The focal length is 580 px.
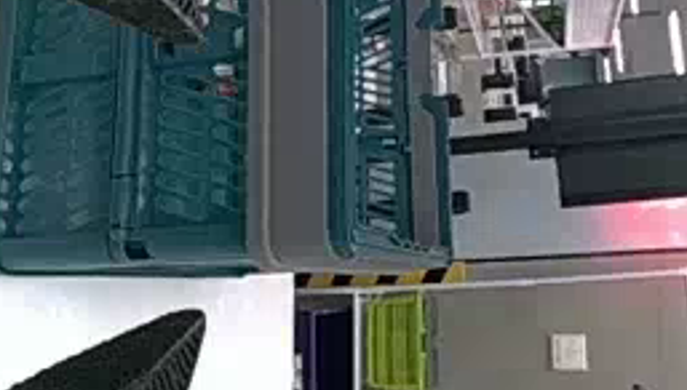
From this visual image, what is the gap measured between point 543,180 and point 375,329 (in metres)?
0.905

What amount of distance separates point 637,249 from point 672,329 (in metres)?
0.316

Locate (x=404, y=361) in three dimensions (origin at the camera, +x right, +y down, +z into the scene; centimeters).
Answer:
(21.6, 56.9, 198.8)

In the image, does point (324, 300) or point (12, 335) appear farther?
point (324, 300)

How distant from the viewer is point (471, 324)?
7.353 feet

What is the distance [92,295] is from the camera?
1.414 ft

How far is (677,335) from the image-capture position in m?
1.953

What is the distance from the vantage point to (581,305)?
6.875ft

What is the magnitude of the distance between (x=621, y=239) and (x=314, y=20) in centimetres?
213.5

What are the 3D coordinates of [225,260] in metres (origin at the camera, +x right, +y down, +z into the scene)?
(-0.062, 0.035, 0.329)

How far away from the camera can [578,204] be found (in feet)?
5.135

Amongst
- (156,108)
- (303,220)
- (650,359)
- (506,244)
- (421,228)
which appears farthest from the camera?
(506,244)

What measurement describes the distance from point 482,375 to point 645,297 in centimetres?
67.8

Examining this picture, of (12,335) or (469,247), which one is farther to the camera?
(469,247)

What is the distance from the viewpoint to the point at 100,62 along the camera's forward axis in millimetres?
365

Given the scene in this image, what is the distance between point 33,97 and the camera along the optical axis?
1.242 ft

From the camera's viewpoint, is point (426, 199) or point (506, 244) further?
point (506, 244)

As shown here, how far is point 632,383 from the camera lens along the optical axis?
198.2 cm

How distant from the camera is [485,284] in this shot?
2025 mm

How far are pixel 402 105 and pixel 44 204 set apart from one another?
36.1 centimetres

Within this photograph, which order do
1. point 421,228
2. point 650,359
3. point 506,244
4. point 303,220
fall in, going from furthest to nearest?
point 506,244 → point 650,359 → point 421,228 → point 303,220

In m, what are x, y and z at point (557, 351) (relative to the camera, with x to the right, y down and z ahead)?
(0.802, 0.588, 2.100)

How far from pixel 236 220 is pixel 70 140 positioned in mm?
120
